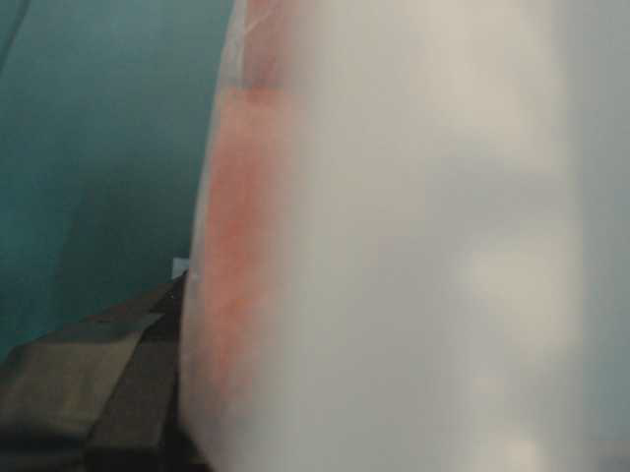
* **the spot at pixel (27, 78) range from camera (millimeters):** 202
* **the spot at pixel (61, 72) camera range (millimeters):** 204
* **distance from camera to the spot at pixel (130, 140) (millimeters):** 197
